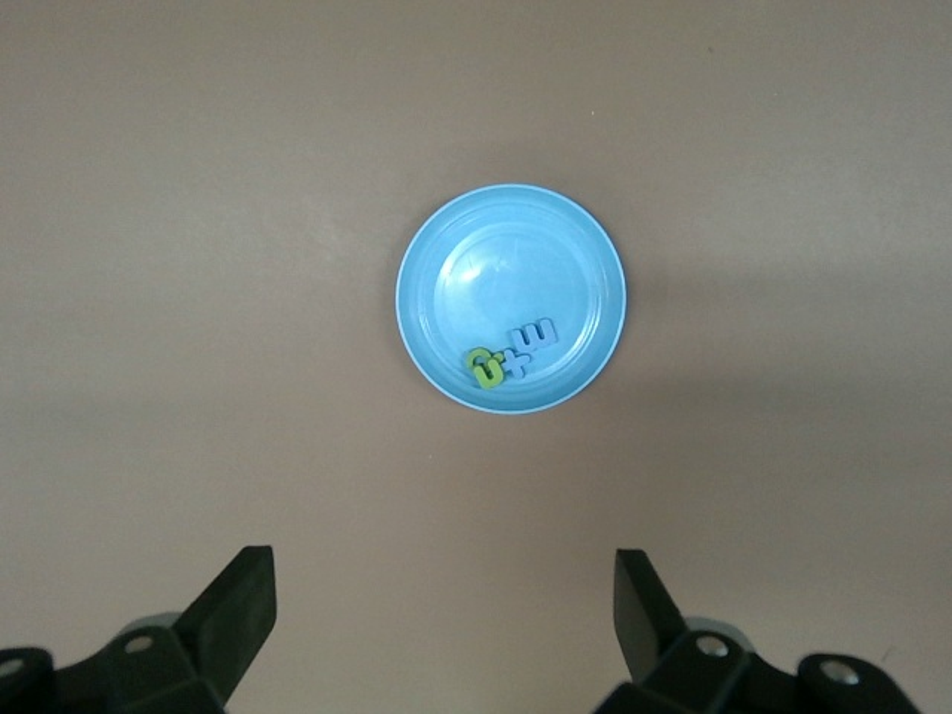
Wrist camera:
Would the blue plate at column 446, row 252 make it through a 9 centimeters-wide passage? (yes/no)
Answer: No.
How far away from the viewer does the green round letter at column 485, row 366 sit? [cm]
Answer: I'd estimate 52.6 centimeters.
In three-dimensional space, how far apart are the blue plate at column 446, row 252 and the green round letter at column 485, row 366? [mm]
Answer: 108 millimeters or so.
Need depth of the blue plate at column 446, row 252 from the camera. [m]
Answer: About 0.514 meters.
